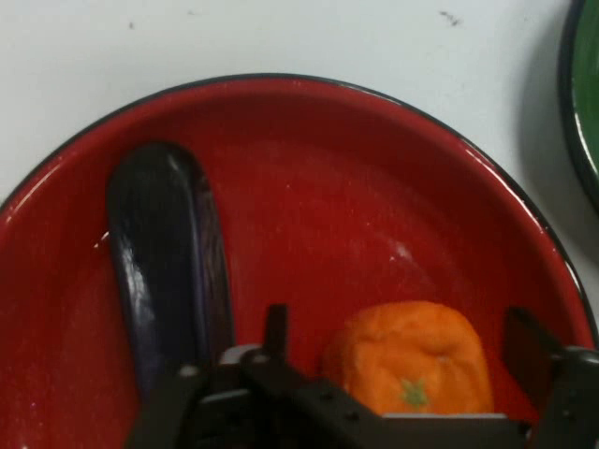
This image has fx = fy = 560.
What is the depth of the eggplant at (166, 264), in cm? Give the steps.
Actual span: about 4.2 cm
Edge pixels: (116, 274), (223, 253)
Span in the image = sqrt((223 - 116)^2 + (274 - 253)^2) = 109 px
Distance from the camera = focal length * actual span / span in the image = 560 * 4.2 / 109 = 21.6 cm
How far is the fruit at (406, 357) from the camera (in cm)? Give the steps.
Actual span: about 6.0 cm
Edge pixels: (325, 357), (485, 357)
Span in the image = 485 - 325 = 160 px
Distance from the camera = focal length * actual span / span in the image = 560 * 6.0 / 160 = 21.0 cm
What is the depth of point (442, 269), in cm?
23.7
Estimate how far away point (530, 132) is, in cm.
25.3
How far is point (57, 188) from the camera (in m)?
0.23
